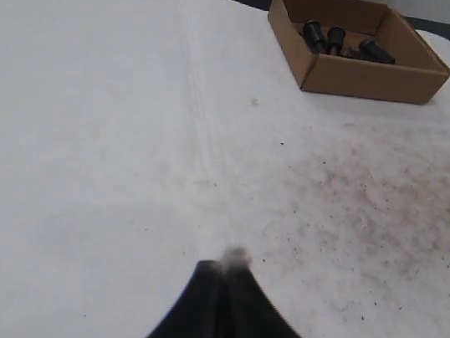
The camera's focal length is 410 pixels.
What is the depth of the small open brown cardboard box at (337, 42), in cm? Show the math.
Actual span ≈ 17.7 cm
Endpoints: (274, 35), (436, 54)
Apparent span = √((436 − 274)² + (54 − 35)²) = 163 px
Distance from the camera = focal length × actual span ÷ apparent span = 410 × 17.7 ÷ 163 = 44.5 cm
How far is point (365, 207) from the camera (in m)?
0.316
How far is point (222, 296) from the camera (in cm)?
9.6
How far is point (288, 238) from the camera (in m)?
0.276
